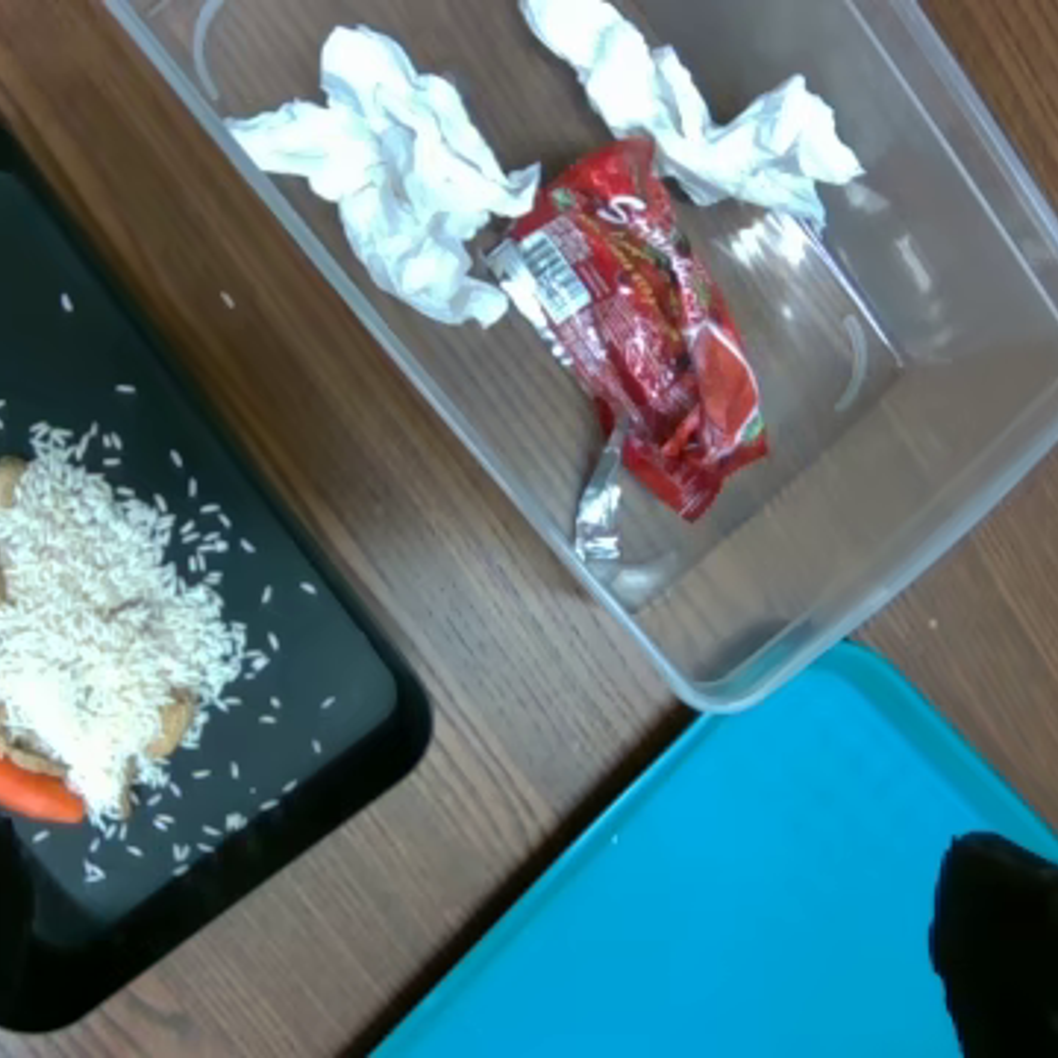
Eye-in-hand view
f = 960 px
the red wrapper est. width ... 61mm
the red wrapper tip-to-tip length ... 124mm
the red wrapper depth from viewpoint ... 347mm
